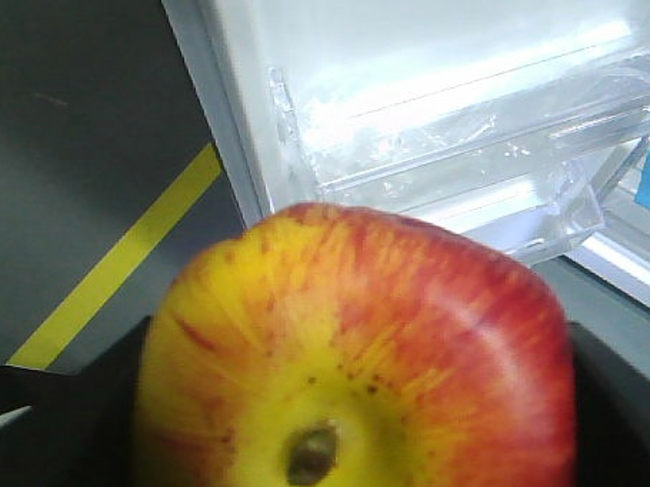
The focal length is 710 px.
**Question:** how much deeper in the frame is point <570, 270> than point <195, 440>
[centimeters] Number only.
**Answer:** 105.4

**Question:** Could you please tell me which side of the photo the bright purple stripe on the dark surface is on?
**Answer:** The stripe is yellow, on the left.

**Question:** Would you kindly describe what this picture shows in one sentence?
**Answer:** A red and yellow apple is seen close up in front of a clear plastic container or drawer, with a dark surface bearing a yellow stripe to the left.

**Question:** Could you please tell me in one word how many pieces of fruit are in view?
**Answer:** One

